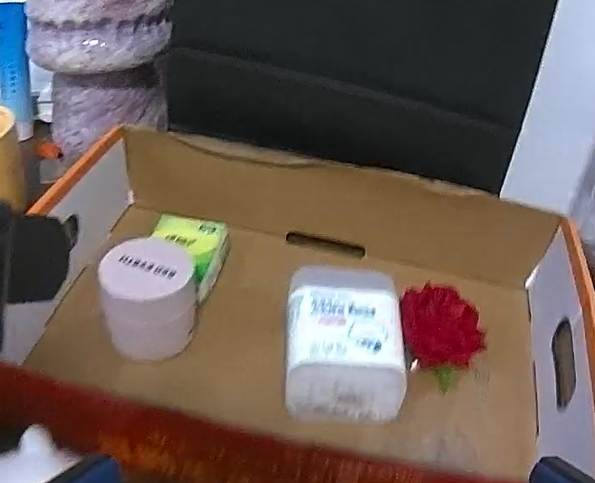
Measured from the camera, is point (442,85) farther than point (399,475)? Reply YES or NO.
YES
Please determine how far apart point (124,234) and point (2,474) are. Answer in inches.
9.5
Work out how far point (518,97) is from the camera's viewpoint. Answer in inches.
14.6
Find the depth of point (372,429). Answer in inches.
13.1
Distance from camera to point (124,234) minus distance to point (2,474): what is it, in inches?
8.5
Let me know the depth of point (414,78). Answer in inches.
15.3
Estimate, in the real 3D scene, the distance from point (372,429) to point (442,85). Answer in inches.
8.6
